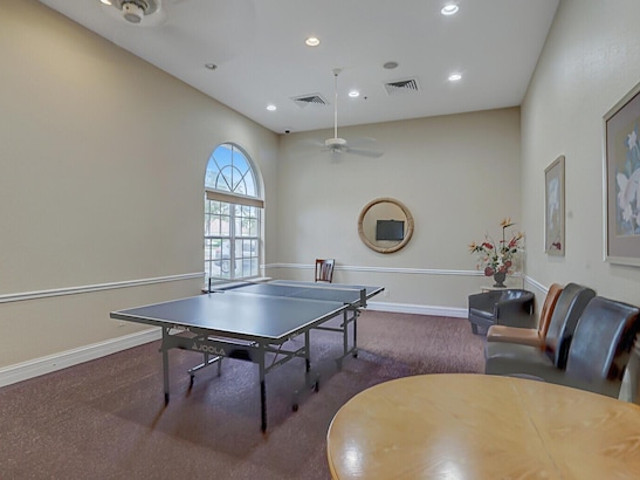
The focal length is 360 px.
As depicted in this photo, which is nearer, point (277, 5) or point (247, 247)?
point (277, 5)

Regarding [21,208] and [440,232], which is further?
[440,232]

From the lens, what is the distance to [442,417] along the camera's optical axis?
3.50ft

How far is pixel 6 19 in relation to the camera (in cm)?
291

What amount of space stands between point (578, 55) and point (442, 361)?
2896mm

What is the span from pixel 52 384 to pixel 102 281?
109cm

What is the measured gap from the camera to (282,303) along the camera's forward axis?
10.1 feet

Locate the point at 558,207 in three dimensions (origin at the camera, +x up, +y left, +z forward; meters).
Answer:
(0.29, -2.12, 3.35)

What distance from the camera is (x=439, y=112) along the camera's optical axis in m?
5.99

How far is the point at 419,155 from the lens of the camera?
6233 millimetres

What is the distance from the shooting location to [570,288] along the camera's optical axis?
9.06 feet

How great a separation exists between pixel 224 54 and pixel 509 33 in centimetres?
298

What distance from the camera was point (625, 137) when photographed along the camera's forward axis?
6.48 ft

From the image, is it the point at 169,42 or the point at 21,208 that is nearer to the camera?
the point at 21,208

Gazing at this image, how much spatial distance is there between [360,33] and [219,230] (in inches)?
134

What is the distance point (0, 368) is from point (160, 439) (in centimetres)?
181

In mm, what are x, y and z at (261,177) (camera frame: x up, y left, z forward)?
(1152, 1091, 6620)

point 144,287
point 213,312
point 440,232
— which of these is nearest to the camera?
point 213,312

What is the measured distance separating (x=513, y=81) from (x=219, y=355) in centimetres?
487

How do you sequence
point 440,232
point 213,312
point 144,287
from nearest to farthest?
point 213,312 → point 144,287 → point 440,232

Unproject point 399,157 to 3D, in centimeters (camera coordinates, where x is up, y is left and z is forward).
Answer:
(143, -136, 635)

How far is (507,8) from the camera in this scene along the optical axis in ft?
10.9

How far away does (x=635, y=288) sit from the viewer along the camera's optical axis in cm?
191
